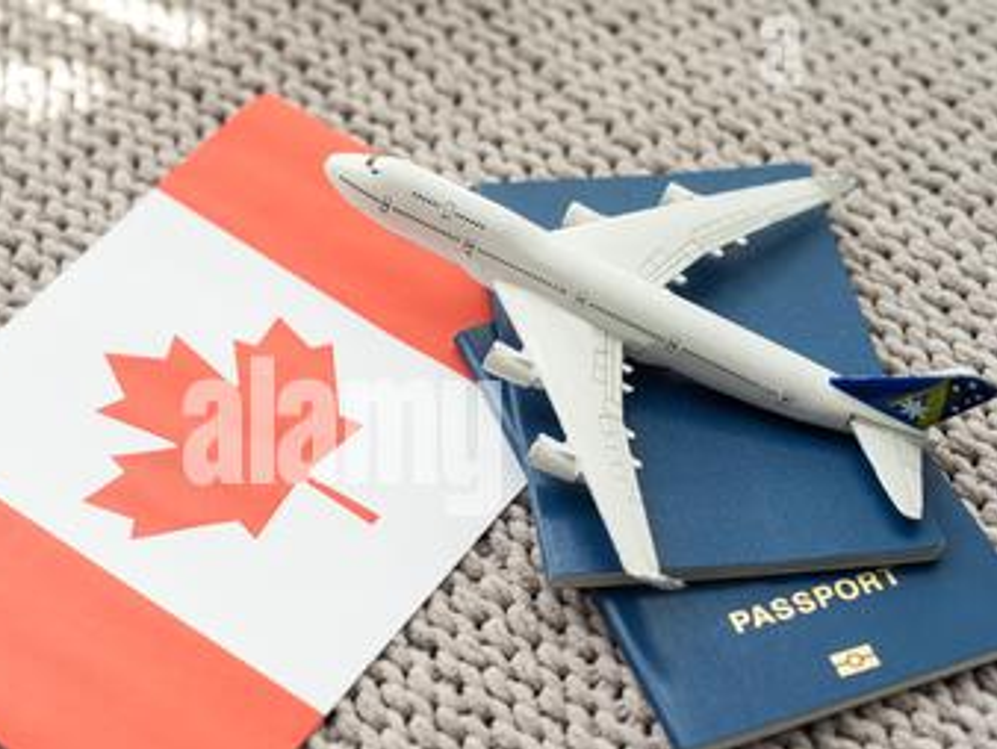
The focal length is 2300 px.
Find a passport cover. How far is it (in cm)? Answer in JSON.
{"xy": [718, 437], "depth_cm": 53.7}
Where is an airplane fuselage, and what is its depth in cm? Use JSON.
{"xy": [594, 293], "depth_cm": 53.4}
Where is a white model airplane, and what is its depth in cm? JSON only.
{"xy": [644, 319], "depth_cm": 53.3}
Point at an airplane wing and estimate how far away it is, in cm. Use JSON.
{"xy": [588, 417], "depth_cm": 52.3}
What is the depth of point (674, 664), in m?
0.51
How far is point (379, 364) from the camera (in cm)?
55.8
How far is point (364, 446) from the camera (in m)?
0.55
